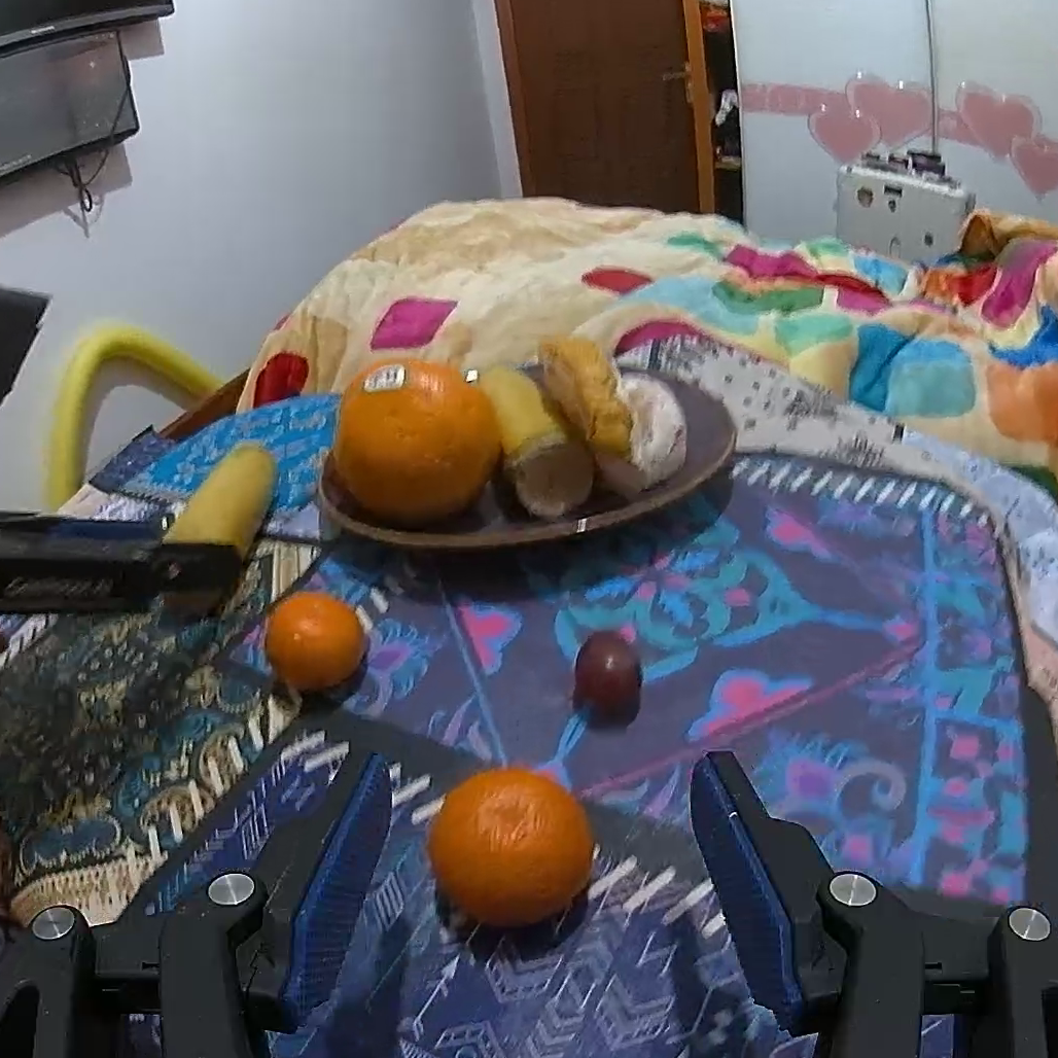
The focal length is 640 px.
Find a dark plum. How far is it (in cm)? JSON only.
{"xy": [606, 674], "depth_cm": 17.9}
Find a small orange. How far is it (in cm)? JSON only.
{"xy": [510, 844], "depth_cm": 12.7}
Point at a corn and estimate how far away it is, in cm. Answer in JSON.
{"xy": [232, 491], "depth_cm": 26.5}
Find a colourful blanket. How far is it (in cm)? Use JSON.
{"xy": [914, 320], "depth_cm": 50.0}
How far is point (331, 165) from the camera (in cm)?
150.0
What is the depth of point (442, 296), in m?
0.65
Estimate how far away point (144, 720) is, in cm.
20.0
